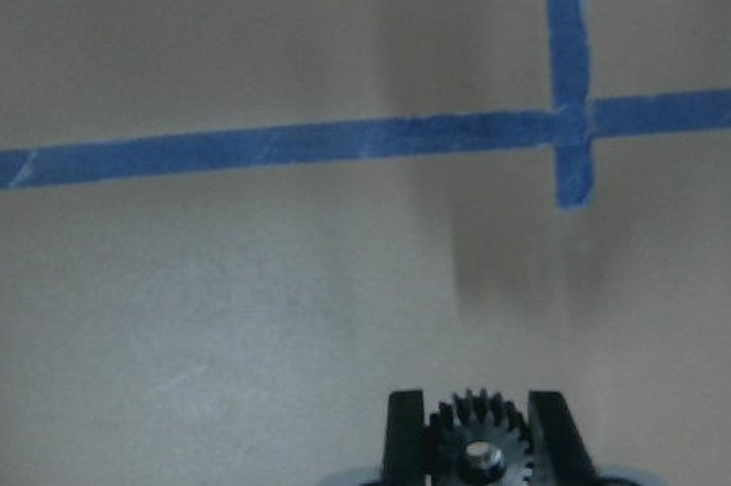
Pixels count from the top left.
The gap from the gripper tips to the gear at x=479, y=437 is around 23 mm.
